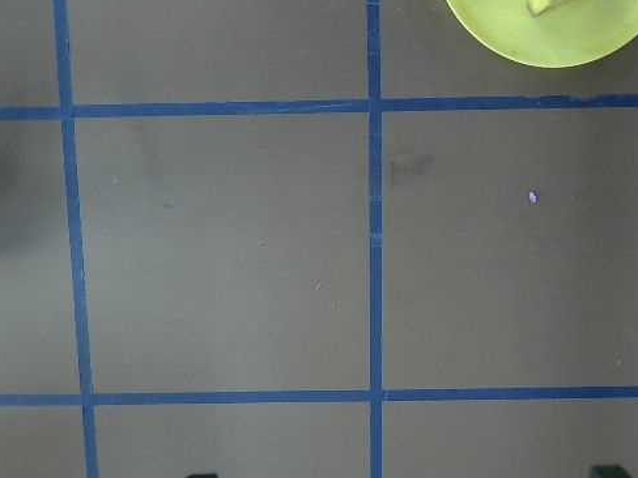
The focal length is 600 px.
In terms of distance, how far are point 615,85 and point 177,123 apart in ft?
1.132

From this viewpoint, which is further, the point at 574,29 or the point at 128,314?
the point at 128,314

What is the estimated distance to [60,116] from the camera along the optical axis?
0.495 metres

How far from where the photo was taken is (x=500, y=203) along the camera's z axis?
47.9 cm

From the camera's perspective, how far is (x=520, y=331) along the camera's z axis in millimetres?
489

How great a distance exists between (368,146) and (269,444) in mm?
264

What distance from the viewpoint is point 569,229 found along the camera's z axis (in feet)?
1.565

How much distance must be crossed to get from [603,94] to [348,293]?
255 mm

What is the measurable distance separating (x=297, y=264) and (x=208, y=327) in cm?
9.2

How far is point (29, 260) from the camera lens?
511 mm

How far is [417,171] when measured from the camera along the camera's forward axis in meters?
0.480

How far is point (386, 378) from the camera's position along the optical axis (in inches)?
19.75

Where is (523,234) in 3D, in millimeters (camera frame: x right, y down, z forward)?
(165, -4, 480)

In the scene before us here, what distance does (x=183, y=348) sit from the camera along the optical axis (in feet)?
1.675

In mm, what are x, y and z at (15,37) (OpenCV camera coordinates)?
(-236, -157, 491)

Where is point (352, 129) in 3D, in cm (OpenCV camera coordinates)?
(2.7, -8.6, 48.0)

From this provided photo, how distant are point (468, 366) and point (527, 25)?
274mm

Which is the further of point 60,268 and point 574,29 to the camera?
point 60,268

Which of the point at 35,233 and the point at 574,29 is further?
the point at 35,233

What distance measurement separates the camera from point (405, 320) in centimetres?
49.5

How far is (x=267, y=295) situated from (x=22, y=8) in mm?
293
